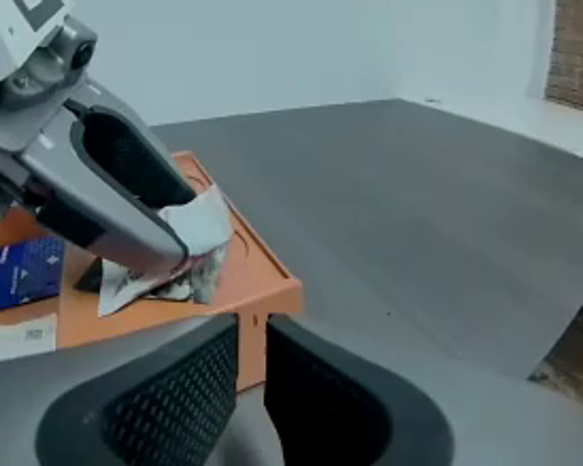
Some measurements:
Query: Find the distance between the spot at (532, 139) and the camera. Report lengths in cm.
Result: 68.4
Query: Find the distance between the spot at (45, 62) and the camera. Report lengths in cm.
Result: 11.5
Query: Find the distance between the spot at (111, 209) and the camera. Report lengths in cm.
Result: 13.4
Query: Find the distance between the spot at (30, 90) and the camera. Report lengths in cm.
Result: 10.6
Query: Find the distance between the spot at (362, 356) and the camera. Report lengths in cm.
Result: 8.7
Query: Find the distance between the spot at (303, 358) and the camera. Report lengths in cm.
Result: 9.3
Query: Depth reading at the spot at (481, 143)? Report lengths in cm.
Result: 63.9
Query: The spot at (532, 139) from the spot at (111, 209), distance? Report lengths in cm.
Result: 89.8
